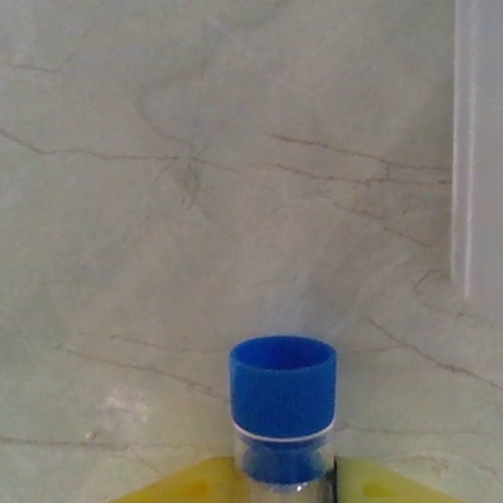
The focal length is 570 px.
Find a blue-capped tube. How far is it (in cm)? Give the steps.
Position in the image: (284, 376)
Endpoints: (241, 477), (330, 477)
Apparent size = 330 - 241 = 89 px
True size ≈ 1.3 cm
Depth = focal length · true size / apparent size = 570 · 1.3 / 89 = 8.3 cm
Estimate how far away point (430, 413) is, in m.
0.091
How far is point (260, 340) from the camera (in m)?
0.087
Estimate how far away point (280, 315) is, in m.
0.089
